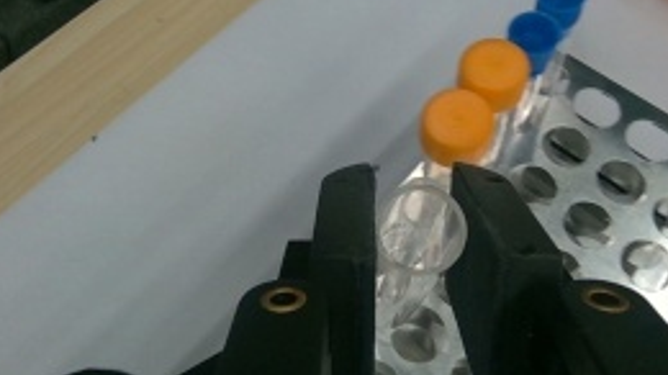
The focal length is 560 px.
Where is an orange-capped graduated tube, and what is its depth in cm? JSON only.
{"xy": [456, 116], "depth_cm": 15.7}
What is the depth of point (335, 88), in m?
0.314
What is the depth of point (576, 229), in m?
0.200
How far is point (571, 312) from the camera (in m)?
0.069
